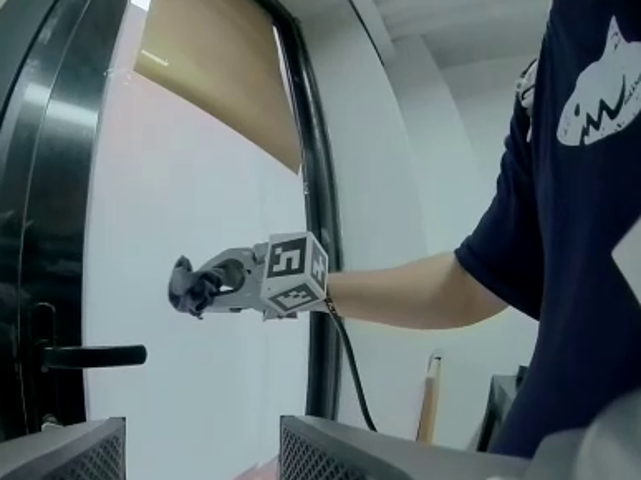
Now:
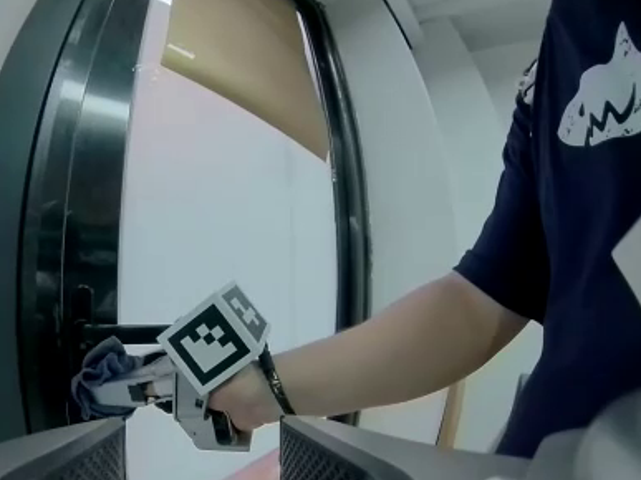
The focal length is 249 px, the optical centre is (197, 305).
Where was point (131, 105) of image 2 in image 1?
[101, 110]
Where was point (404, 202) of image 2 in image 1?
[375, 214]
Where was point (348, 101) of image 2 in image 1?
[320, 116]
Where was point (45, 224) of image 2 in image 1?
[2, 232]
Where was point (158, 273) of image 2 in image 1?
[125, 288]
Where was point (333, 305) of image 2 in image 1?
[306, 316]
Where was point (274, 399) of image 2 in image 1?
moved
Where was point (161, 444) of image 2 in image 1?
[133, 468]
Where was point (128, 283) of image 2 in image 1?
[93, 301]
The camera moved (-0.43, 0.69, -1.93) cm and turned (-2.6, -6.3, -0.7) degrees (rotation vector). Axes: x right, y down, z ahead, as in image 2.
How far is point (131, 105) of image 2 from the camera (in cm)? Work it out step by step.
Same point in image 1: (101, 110)
Lens distortion: too large to triangulate
Estimated depth: about 33.4 cm
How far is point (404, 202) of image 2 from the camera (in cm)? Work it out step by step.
Same point in image 1: (375, 214)
Lens distortion: too large to triangulate
Estimated depth: about 65.4 cm
